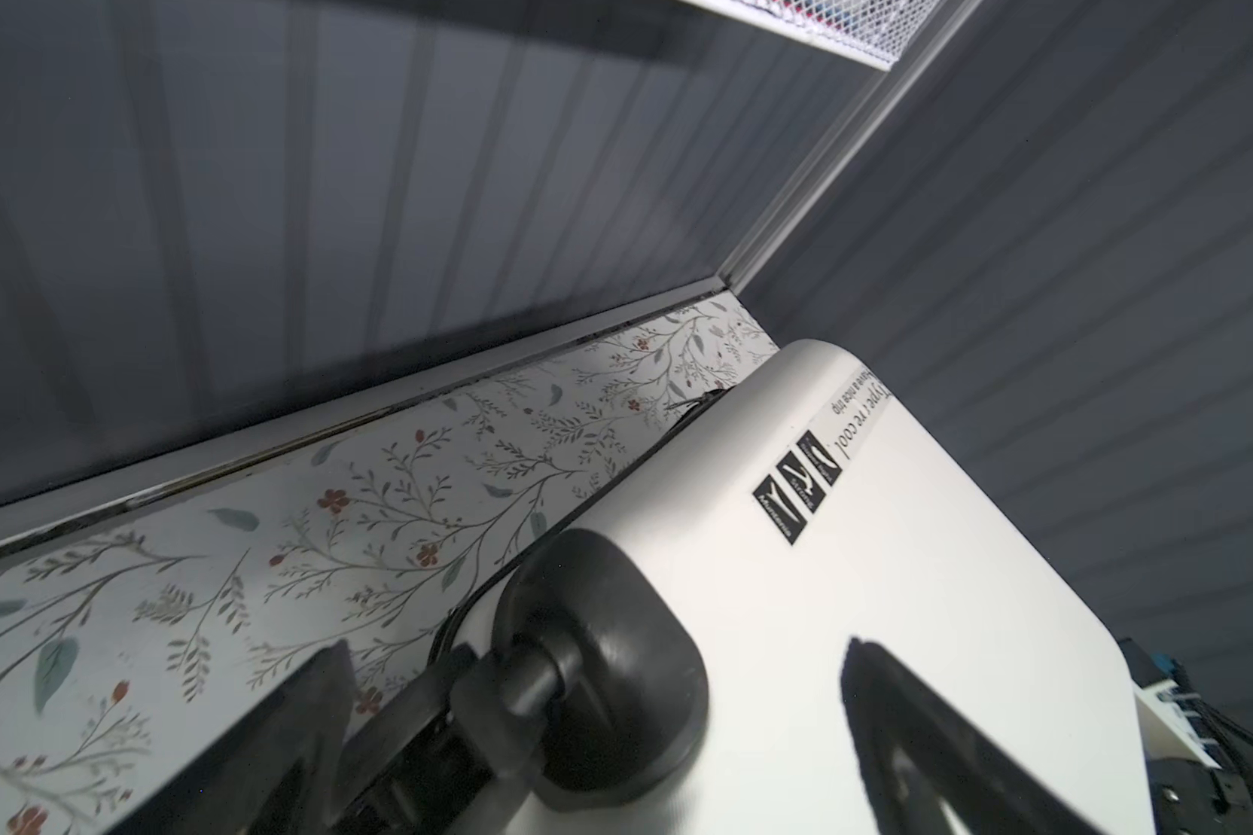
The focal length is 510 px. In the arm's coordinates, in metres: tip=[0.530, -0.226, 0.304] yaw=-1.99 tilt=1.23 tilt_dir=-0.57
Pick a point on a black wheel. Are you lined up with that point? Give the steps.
Black wheel: pixel (601, 667)
Going straight down, the gripper lands at: (496, 740)
Error right in the image ≈ 0.033 m
Error up in the image ≈ 0.021 m
Image right, in the arm's axes = (cos(yaw), sin(yaw)) = (cos(-1.99), sin(-1.99)) = (-0.407, -0.913)
Image up, in the arm's axes = (-sin(yaw), cos(yaw)) = (0.913, -0.407)
Move = error right × image right + error up × image up = 0.033 × (-0.407, -0.913) + 0.021 × (0.913, -0.407) = (0.006, -0.039) m
Goal = tip + move = (0.530, -0.226) + (0.006, -0.039) = (0.536, -0.265) m
Length of the move = √(0.006² + (-0.039)²) = 0.039 m
Lined up (within 0.02 m)? 0.039 ≥ 0.02, so no
